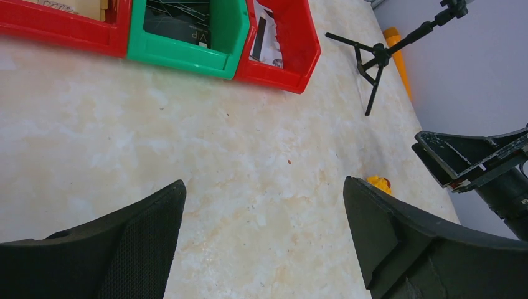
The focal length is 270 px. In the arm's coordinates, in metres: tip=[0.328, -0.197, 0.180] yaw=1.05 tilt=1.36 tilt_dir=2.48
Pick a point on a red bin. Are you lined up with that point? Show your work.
Red bin: pixel (32, 21)
Spot straight below the gripper: (177, 226)
Error right in the picture ≈ -0.157 m
Error up in the picture ≈ 0.143 m
Picture right, in the arm's axes = (cos(yaw), sin(yaw)) = (cos(1.05), sin(1.05)) = (0.498, 0.867)
Picture up, in the arm's axes = (-sin(yaw), cos(yaw)) = (-0.867, 0.498)
Move = error right × picture right + error up × picture up = -0.157 × (0.498, 0.867) + 0.143 × (-0.867, 0.498) = (-0.202, -0.065) m
Goal = tip + move = (0.328, -0.197) + (-0.202, -0.065) = (0.126, -0.262) m
Distance to move = √((-0.202)² + (-0.065)²) = 0.212 m
Lined up (within 0.02 m)? 0.212 ≥ 0.02, so no
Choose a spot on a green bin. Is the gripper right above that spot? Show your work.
Green bin: pixel (154, 49)
Spot straight below the gripper: (177, 226)
Error right in the picture ≈ -0.064 m
Error up in the picture ≈ 0.164 m
Picture right, in the arm's axes = (cos(yaw), sin(yaw)) = (cos(1.05), sin(1.05)) = (0.498, 0.867)
Picture up, in the arm's axes = (-sin(yaw), cos(yaw)) = (-0.867, 0.498)
Move = error right × picture right + error up × picture up = -0.064 × (0.498, 0.867) + 0.164 × (-0.867, 0.498) = (-0.174, 0.026) m
Goal = tip + move = (0.328, -0.197) + (-0.174, 0.026) = (0.154, -0.171) m
Distance to move = √((-0.174)² + 0.026²) = 0.176 m
Lined up (within 0.02 m)? 0.176 ≥ 0.02, so no
